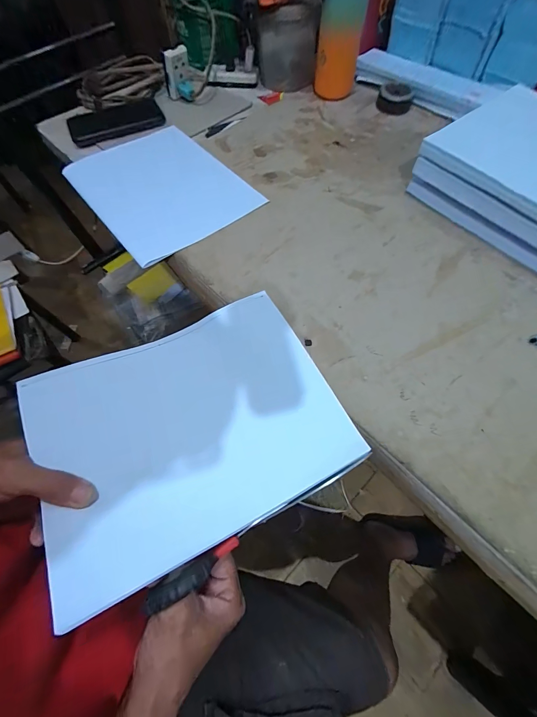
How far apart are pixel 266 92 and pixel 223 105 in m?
0.098

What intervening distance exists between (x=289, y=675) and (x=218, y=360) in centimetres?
41.1

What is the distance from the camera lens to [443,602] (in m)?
0.868

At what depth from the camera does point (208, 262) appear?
1.359 feet

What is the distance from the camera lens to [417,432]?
31.4cm

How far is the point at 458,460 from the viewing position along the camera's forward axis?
0.982 ft

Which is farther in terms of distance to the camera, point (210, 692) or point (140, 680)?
point (210, 692)

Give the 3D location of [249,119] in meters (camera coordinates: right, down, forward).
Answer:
(-0.033, -0.426, 0.555)

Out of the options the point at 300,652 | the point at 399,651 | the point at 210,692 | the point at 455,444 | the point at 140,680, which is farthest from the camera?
the point at 399,651

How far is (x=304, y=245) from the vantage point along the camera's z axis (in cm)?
42.6

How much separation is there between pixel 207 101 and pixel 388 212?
41.4 centimetres

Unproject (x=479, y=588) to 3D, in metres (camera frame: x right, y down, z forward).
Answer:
(0.580, 0.633, 0.855)

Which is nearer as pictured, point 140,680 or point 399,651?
point 140,680

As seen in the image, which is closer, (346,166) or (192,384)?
(192,384)

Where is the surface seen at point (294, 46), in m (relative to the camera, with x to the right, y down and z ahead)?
(0.046, -0.546, 0.545)

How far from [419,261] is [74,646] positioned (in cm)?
53.6

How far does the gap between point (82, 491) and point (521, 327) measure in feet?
1.591

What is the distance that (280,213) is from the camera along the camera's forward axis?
17.81 inches

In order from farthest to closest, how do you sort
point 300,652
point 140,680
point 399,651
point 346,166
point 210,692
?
1. point 399,651
2. point 346,166
3. point 300,652
4. point 210,692
5. point 140,680

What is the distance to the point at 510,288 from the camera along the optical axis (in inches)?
15.19

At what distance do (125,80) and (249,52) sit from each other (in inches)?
9.93

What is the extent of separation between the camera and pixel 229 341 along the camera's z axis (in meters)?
0.349

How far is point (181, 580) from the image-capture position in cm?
24.7
